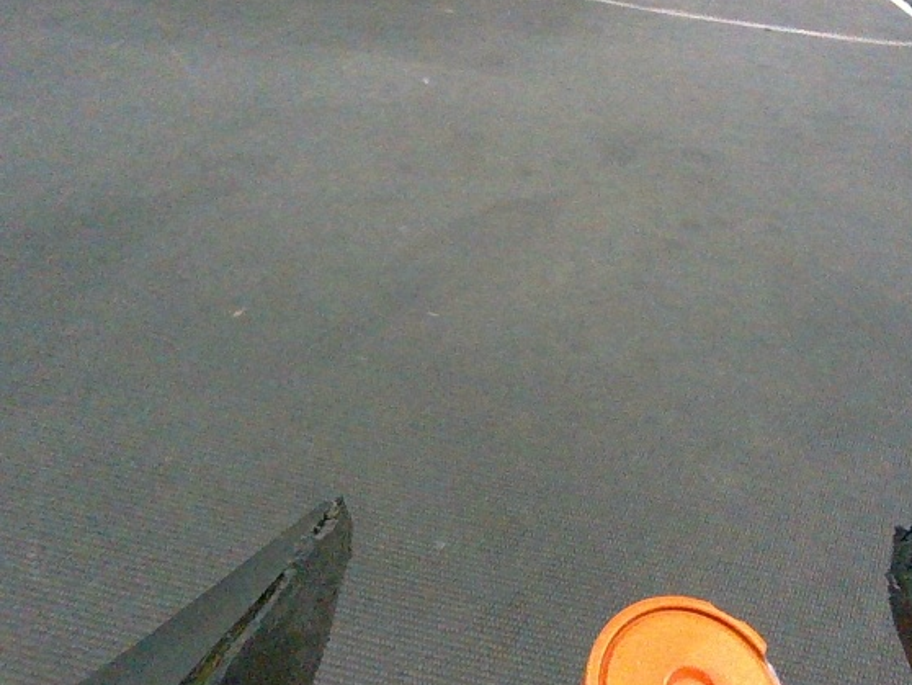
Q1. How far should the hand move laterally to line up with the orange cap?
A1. right 22 mm

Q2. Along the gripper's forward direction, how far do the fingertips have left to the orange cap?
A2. 9 mm

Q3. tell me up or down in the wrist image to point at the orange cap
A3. down

